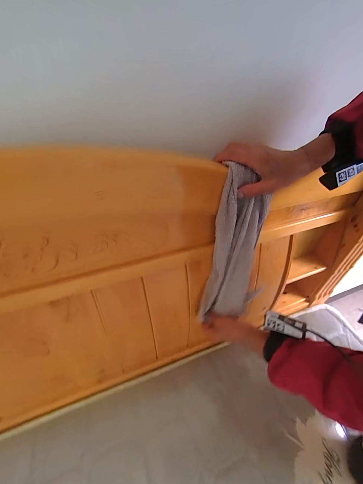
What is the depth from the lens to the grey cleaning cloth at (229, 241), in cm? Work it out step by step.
Edges: (251, 169), (224, 315)
Actual span across the line of sight ≈ 29.0 cm
Span in pixels = √((251 - 224)² + (315 - 169)²) = 148 px
Focal length ≈ 210 px
Depth = focal length × actual span / span in pixels = 210 × 29.0 / 148 = 41.1 cm
